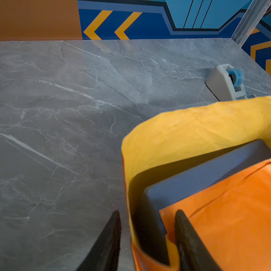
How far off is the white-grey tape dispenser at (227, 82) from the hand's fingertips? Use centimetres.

35.2 cm in a straight line.

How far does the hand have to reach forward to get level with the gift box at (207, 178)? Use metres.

Approx. 0.027 m.

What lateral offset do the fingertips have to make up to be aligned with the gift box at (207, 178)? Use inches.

From here, 1.8 in to the right.

